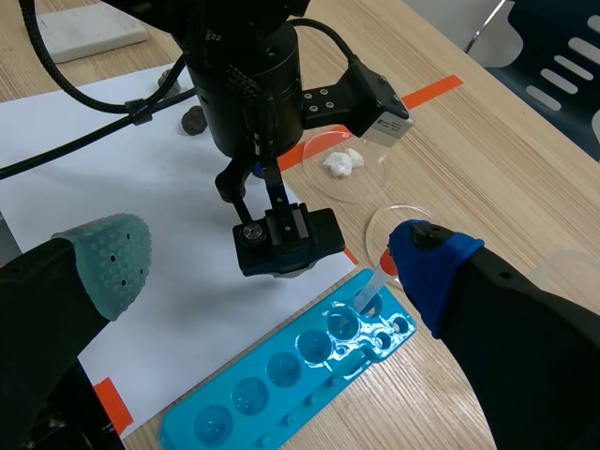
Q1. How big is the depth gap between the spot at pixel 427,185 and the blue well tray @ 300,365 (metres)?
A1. ~0.135 m

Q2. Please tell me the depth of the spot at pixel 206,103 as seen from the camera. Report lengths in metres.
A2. ~0.189 m

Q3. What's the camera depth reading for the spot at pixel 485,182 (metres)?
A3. ~0.417 m

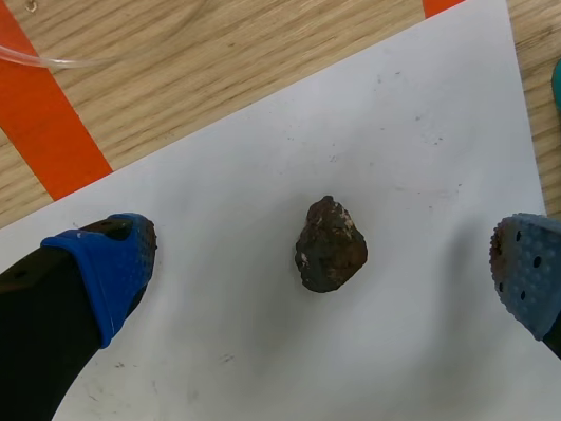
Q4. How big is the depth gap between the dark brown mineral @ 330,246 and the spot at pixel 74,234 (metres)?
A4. ~0.025 m

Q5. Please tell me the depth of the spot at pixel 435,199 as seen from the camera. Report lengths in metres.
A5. ~0.132 m

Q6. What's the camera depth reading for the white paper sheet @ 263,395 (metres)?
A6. ~0.153 m

